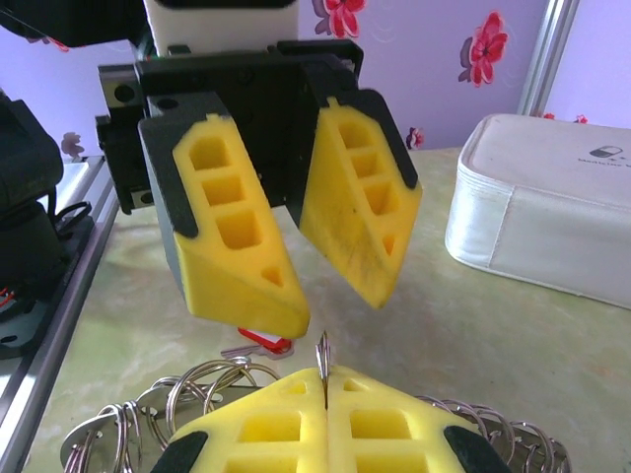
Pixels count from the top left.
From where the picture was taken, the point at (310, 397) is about 7.5 cm away.
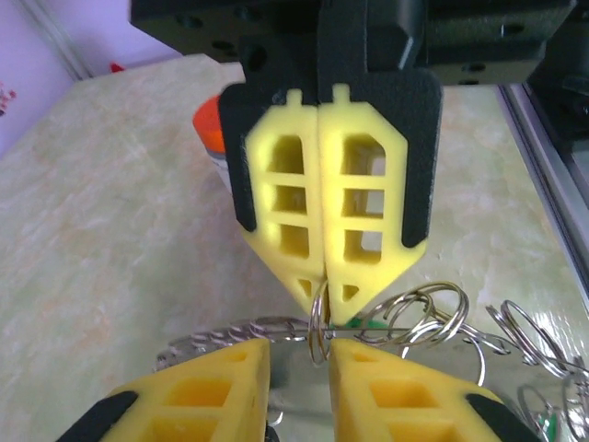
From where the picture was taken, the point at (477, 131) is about 32.8 cm away.
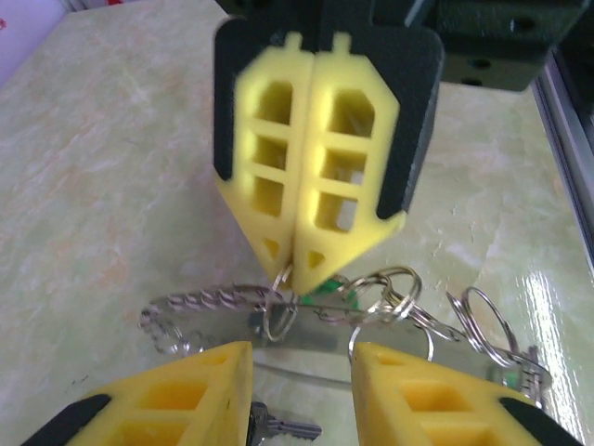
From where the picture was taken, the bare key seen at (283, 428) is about 20.9 cm away.
